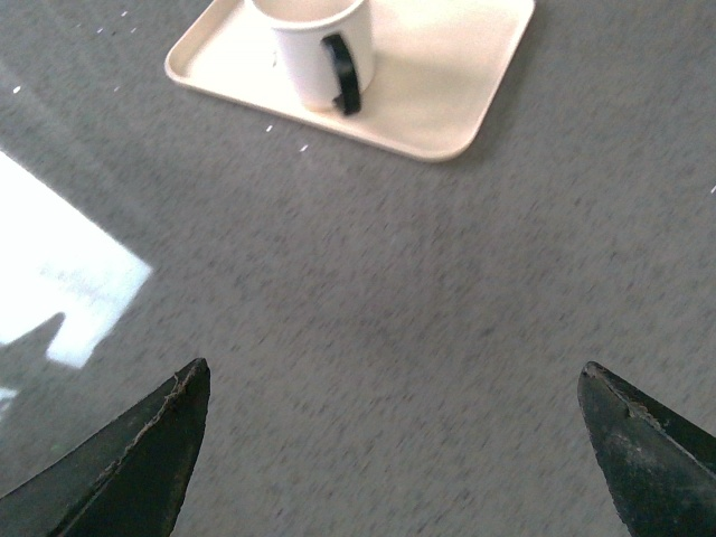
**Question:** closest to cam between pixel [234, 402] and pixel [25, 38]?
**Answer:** That would be pixel [234, 402].

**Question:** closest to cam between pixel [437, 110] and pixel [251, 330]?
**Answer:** That would be pixel [251, 330].

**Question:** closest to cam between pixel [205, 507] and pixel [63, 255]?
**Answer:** That would be pixel [205, 507].

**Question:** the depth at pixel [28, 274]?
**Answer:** 0.343 m or so.

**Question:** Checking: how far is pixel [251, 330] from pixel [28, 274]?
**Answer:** Just about 0.188 m.

